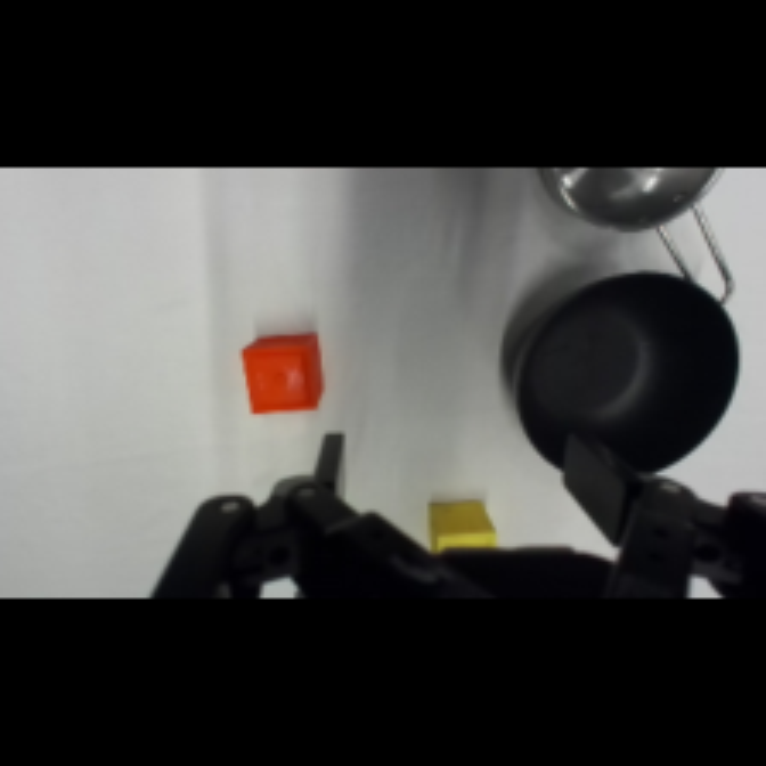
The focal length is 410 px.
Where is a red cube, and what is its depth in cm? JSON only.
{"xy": [282, 374], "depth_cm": 33.3}
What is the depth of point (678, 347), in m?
0.354
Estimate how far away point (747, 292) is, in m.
0.371
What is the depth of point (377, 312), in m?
0.371
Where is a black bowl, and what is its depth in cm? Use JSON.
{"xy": [620, 371], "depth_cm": 38.4}
